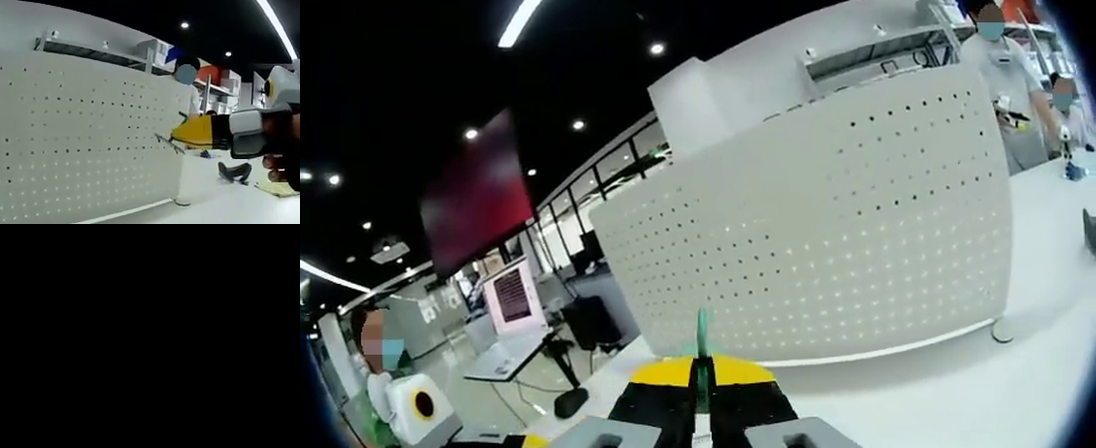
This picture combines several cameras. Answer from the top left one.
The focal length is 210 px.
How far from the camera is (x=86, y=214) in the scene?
41.9cm

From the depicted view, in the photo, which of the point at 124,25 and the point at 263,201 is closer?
the point at 263,201

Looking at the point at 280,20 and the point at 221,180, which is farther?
the point at 280,20

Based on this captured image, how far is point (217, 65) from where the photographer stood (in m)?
5.037

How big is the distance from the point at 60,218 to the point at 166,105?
40.0 centimetres

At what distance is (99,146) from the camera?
1.464ft

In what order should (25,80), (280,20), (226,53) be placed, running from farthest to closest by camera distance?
(226,53) → (280,20) → (25,80)

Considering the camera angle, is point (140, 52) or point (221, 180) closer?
point (221, 180)

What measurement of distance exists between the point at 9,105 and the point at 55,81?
0.104 metres

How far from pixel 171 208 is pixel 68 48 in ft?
7.629

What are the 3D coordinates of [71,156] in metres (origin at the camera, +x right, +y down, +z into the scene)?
(-0.166, 0.086, 0.401)

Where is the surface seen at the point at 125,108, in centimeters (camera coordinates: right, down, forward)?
(-5.8, -0.8, 48.9)

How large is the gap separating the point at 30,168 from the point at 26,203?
0.073 metres

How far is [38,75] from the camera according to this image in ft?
1.157

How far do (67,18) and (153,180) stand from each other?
293.8 cm

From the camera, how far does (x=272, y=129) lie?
0.587ft

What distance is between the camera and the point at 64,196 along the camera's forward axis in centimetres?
38.7

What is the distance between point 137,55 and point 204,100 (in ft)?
4.913

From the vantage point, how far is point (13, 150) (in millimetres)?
322

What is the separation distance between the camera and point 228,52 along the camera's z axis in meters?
4.582

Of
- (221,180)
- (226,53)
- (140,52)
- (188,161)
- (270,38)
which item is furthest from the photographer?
(226,53)

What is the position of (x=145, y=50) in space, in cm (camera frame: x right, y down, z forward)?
(-9.4, -100.1, 319.9)

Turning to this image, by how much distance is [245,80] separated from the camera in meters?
5.368
